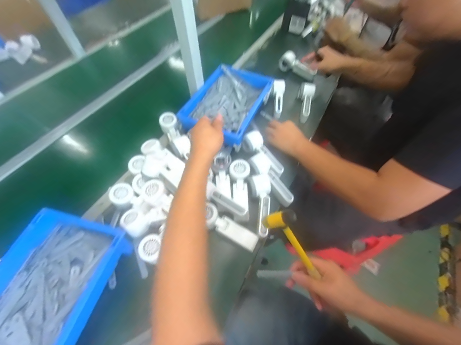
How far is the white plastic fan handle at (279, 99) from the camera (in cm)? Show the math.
Endpoints: (280, 79), (276, 118)
Physical size ≈ 14.4 cm
Size in pixels = √((280 − 276)² + (118 − 79)²) = 39 px
Focal length ≈ 200 px
Distance = focal length × physical size ÷ size in pixels = 200 × 14.4 ÷ 39 = 73.8 cm
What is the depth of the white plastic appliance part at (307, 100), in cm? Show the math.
Endpoints: (310, 82), (300, 123)
Physical size ≈ 15.2 cm
Size in pixels = √((310 − 300)² + (123 − 82)²) = 42 px
Distance = focal length × physical size ÷ size in pixels = 200 × 15.2 ÷ 42 = 72.4 cm
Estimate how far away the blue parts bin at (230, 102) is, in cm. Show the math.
Endpoints: (266, 76), (226, 145)
Physical size ≈ 27.9 cm
Size in pixels = √((266 − 226)² + (145 − 76)²) = 80 px
Distance = focal length × physical size ÷ size in pixels = 200 × 27.9 ÷ 80 = 69.8 cm
